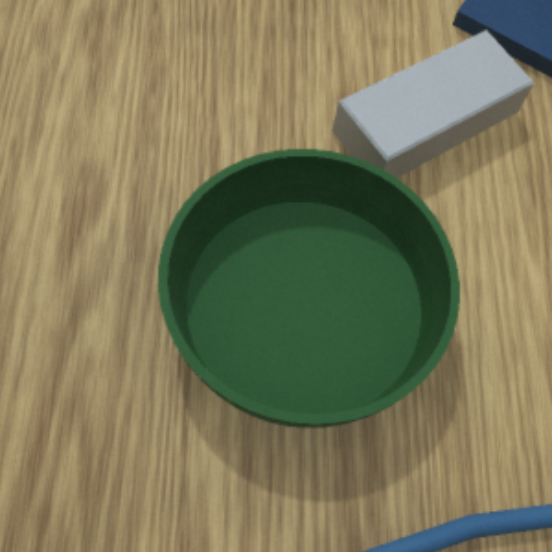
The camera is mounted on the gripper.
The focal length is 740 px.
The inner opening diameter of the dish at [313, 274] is 7.2 centimeters.
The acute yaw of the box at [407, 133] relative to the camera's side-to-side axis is 33°.
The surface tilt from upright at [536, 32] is 90°.
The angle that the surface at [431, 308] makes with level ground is 77°.
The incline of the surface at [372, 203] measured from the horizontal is 77°.
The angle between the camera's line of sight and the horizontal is 64°.
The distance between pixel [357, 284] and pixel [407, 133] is 4.7 centimeters.
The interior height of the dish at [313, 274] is 1.8 centimeters.
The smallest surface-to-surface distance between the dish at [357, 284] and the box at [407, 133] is 0.7 centimeters.
